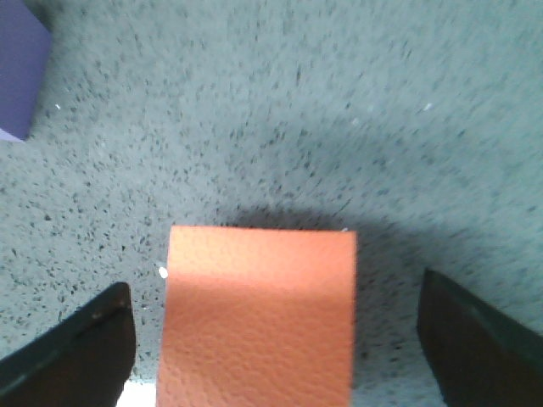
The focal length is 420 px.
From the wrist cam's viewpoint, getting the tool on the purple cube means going up.
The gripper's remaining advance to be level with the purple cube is 110 mm.
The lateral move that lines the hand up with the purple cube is 117 mm left.
